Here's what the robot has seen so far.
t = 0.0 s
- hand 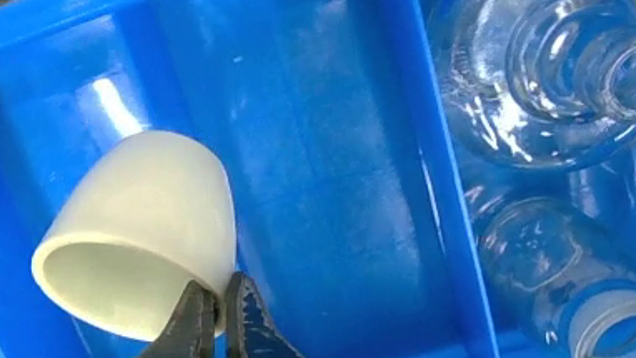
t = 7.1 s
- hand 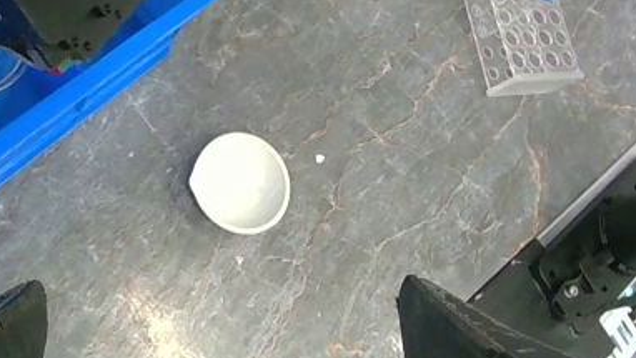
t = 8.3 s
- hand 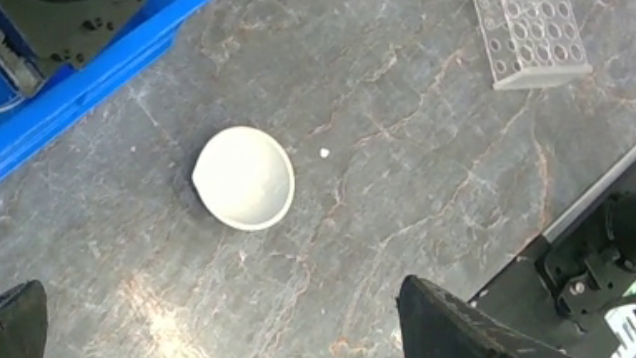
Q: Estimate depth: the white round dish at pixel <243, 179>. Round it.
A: Roughly 41 cm from the viewpoint.
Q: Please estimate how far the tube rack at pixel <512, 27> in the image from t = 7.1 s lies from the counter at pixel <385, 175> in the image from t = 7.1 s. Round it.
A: Estimated: 18 cm.
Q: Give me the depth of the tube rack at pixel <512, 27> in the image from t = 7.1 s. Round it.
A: The tube rack at pixel <512, 27> in the image from t = 7.1 s sits about 53 cm away.
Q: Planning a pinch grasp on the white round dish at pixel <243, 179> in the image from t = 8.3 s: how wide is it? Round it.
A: Probably around 7 cm.
